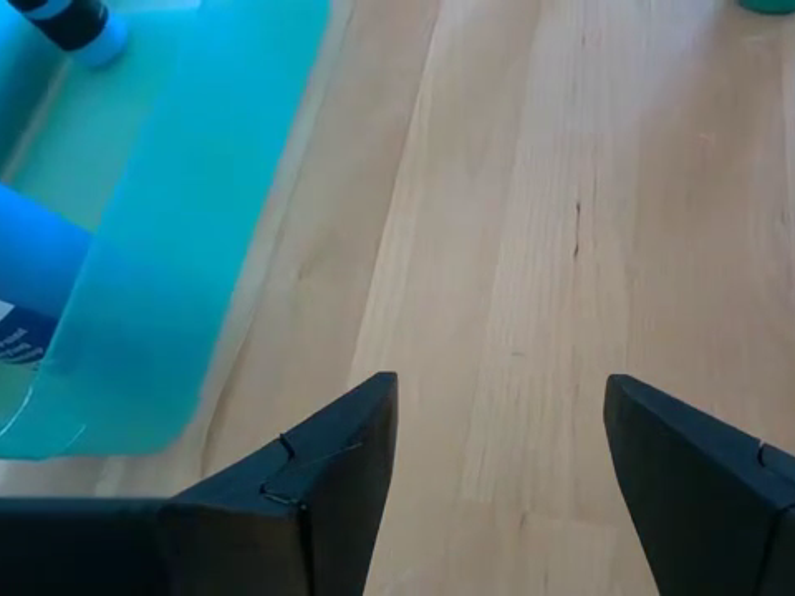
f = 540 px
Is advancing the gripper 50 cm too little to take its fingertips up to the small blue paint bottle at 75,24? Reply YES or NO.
NO
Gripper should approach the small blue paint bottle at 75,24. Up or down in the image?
Up
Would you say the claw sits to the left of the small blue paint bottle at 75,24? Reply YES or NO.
NO
